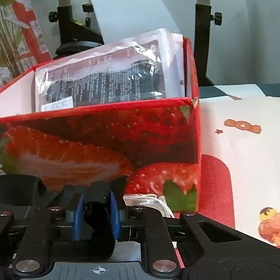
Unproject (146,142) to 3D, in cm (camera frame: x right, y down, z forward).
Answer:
(0.5, 0.2, 18.6)

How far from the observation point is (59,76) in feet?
1.23

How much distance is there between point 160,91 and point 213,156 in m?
0.11

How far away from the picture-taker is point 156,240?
7.1 cm

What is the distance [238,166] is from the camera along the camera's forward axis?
0.27 meters

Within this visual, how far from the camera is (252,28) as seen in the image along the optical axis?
0.93 meters

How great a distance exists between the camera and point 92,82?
35.1 cm

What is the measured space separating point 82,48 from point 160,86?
0.75 m

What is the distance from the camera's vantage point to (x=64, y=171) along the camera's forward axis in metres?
0.23

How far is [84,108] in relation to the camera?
7.10 inches

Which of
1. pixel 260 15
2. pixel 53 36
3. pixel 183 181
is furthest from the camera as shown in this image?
pixel 53 36

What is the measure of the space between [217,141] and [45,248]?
0.962ft

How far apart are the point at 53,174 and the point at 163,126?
13.5 centimetres

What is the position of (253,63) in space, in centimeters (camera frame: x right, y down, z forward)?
(60.7, -39.0, 106.3)

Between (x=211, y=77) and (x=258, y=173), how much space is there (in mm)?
1030

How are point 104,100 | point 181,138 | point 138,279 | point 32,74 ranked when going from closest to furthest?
point 138,279
point 181,138
point 104,100
point 32,74

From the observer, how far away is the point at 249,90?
1.423ft

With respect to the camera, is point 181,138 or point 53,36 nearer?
point 181,138

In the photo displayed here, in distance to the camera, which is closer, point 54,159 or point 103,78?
point 54,159

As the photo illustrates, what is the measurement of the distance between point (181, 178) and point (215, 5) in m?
1.08

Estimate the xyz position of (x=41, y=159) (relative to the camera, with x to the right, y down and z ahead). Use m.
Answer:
(-0.101, 0.020, 0.225)

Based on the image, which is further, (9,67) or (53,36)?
(53,36)

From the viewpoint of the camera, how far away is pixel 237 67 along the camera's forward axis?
1.12 metres
